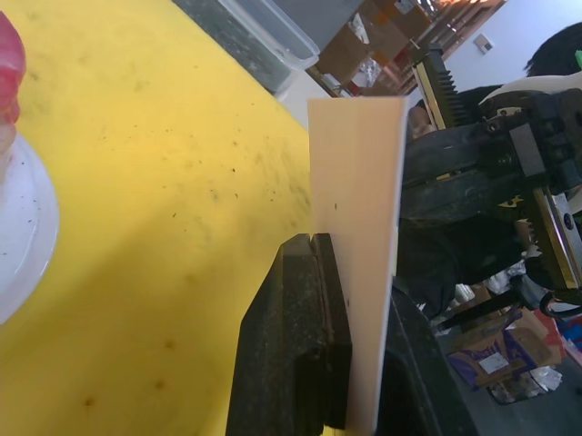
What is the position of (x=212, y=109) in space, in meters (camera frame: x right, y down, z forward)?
(-0.058, -0.079, 0.262)

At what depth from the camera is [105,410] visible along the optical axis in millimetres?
109

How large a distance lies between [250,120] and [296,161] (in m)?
0.050

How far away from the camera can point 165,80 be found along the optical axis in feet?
0.800

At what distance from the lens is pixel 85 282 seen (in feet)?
0.423

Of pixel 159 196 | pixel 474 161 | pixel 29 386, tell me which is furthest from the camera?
pixel 159 196

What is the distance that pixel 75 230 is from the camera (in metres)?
0.139

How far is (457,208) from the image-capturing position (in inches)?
5.01

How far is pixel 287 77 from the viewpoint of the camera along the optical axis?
37.8 centimetres

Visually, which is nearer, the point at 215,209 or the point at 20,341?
the point at 20,341

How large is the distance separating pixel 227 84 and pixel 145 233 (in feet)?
0.617

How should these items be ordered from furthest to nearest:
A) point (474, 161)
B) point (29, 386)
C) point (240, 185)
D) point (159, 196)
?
point (240, 185)
point (159, 196)
point (474, 161)
point (29, 386)

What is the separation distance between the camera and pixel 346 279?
64 millimetres

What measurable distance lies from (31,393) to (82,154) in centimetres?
10.2

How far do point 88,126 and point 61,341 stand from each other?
107mm

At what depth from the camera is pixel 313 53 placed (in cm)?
41.8

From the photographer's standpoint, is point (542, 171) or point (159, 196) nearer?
point (542, 171)

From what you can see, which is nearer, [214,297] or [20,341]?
[20,341]

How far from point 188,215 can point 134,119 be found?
0.219ft

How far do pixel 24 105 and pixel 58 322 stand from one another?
0.337 ft

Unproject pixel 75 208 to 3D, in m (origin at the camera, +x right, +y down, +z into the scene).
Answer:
(-0.088, -0.004, 0.144)

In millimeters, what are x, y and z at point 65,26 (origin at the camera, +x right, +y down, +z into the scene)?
(-132, -112, 207)

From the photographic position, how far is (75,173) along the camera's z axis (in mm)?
154
